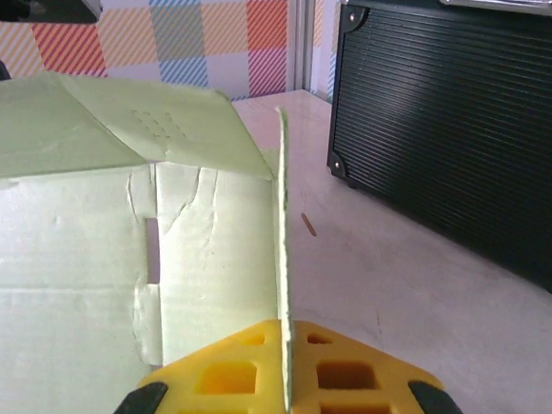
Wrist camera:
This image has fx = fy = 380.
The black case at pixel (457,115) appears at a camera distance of 30.3 centimeters.
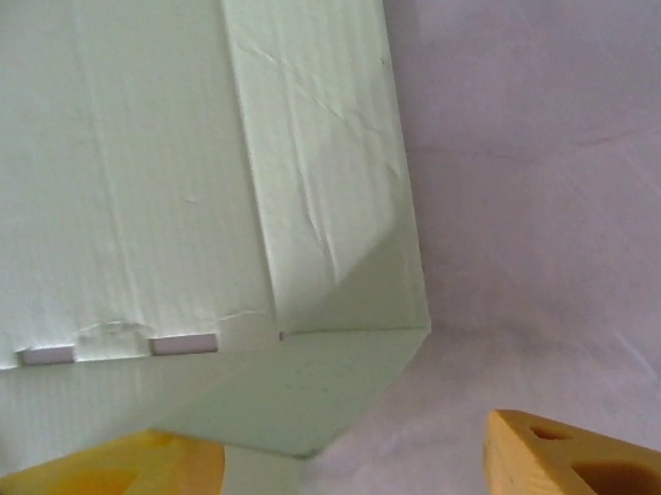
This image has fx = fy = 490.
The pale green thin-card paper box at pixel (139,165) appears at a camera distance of 12.4 centimeters.
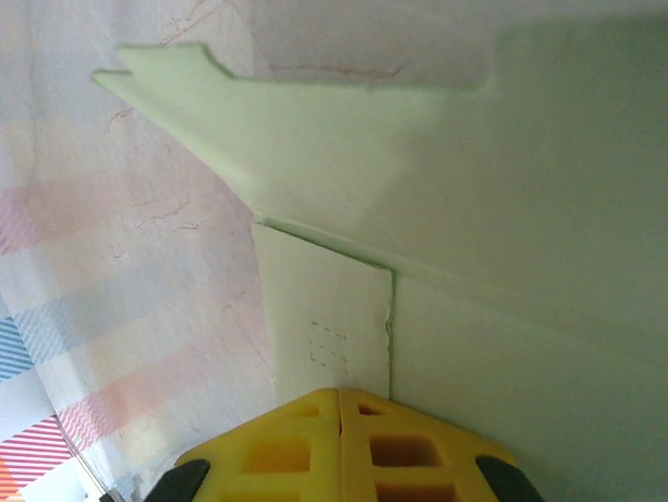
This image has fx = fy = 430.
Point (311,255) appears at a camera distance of 8.3 centimeters.
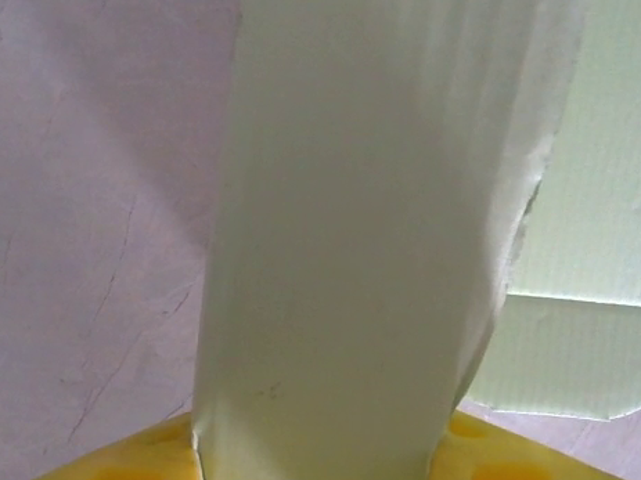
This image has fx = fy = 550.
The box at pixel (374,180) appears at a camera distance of 6.2 centimeters.
